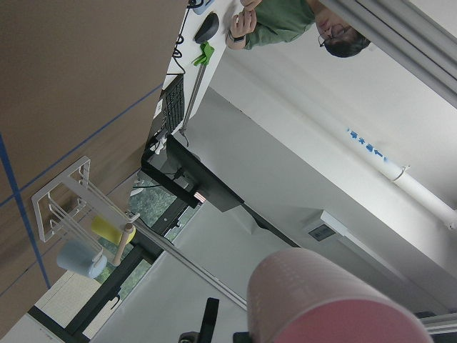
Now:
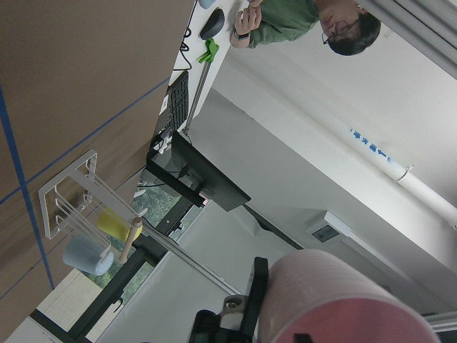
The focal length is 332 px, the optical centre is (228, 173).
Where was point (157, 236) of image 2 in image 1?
[153, 236]
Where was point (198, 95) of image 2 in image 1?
[194, 96]
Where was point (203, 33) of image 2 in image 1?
[198, 37]
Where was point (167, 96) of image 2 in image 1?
[161, 100]
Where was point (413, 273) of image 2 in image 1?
[407, 272]
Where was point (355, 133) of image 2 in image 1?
[352, 133]
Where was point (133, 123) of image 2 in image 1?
[127, 129]
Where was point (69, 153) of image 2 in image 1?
[62, 160]
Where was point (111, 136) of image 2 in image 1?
[104, 142]
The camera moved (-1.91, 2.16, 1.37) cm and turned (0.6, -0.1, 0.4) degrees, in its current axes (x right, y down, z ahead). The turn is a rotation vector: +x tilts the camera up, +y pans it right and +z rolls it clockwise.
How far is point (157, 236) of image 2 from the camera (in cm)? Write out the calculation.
Same point in image 1: (153, 236)
Lens distortion: small
With the camera's turn undone = (153, 236) rotated by (-0.6, 0.1, -0.4) degrees = (154, 240)
Shift in y = 240 - 236 = 4 px, too small to triangulate
Depth by eye ≈ 136.9 cm
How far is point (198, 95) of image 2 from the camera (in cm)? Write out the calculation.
Same point in image 1: (194, 96)
Lens distortion: small
With the camera's turn undone = (194, 96) rotated by (-0.6, 0.1, -0.4) degrees = (194, 100)
Shift in y = 100 - 95 = 5 px, too small to triangulate
Depth by eye ≈ 152.0 cm
